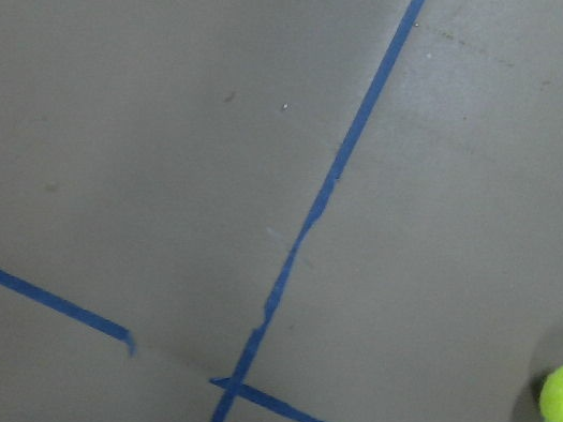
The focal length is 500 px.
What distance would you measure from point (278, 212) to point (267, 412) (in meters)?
0.152

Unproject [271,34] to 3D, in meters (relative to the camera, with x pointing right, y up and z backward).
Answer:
(-0.008, 0.142, -0.401)

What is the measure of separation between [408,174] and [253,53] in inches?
6.19

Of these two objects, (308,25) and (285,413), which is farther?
(308,25)

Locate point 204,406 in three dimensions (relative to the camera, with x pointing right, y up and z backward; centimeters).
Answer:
(-5.8, -14.8, -37.5)

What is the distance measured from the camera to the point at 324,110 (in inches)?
15.59

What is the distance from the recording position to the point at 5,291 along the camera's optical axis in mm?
381

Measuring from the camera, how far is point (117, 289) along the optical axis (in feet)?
1.253

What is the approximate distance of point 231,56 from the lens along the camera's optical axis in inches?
15.70

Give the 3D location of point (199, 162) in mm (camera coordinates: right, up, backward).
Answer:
(-64, 38, -391)

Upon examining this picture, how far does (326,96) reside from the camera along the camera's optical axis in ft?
1.303

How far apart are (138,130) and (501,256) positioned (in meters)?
0.303

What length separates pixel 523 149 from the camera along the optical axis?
0.396 m

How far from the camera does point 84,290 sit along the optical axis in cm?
38.2

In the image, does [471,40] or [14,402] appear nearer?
[14,402]

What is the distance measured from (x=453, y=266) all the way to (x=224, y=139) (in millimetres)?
206

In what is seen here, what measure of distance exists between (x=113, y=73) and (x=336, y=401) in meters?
0.309

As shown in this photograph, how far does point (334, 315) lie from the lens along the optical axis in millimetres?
382

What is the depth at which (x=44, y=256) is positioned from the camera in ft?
1.258
